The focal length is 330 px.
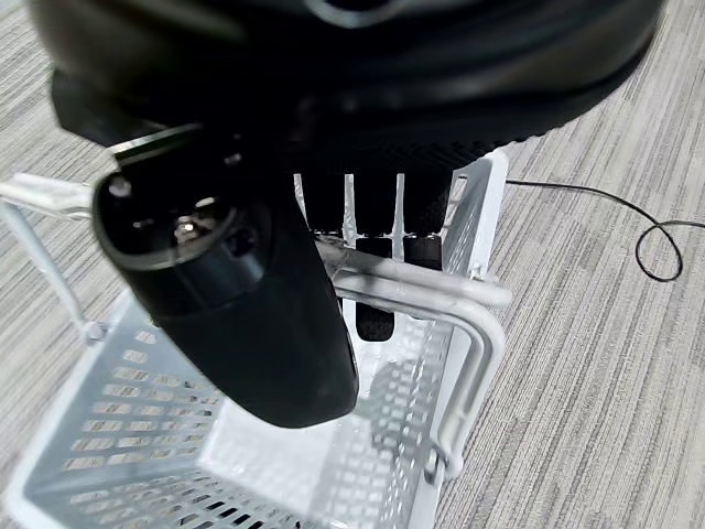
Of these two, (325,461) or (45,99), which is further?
(45,99)

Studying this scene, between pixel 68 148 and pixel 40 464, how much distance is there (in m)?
0.756

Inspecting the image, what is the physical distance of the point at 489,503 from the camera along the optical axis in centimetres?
52.6

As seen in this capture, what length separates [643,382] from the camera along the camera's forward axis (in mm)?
591

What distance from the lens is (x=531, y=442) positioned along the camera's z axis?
0.554 meters

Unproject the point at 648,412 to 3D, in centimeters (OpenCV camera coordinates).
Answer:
(51.2, 23.8, 57.4)

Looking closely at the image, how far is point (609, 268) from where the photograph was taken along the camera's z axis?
0.665 metres

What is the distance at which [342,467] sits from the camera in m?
0.474

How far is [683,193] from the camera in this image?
731 millimetres

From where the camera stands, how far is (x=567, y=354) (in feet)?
1.984

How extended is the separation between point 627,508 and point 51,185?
80.6 cm

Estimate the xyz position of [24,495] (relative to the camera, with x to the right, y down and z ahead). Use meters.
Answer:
(-0.238, 0.160, 0.237)

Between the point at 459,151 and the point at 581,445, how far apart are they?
68.1 centimetres

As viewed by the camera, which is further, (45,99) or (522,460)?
(45,99)

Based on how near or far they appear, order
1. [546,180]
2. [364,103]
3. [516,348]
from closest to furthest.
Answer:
[364,103]
[516,348]
[546,180]

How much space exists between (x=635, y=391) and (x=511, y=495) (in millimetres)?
289

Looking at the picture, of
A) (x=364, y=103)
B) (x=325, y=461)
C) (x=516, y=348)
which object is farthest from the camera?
(x=516, y=348)

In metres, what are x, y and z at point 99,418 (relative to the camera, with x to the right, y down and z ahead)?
(-0.217, 0.123, 0.288)

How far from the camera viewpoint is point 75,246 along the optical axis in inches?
26.11

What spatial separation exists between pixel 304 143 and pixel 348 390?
7.0 centimetres

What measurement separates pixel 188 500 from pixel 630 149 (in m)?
1.055

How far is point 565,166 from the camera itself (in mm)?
745

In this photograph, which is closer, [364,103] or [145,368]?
[364,103]
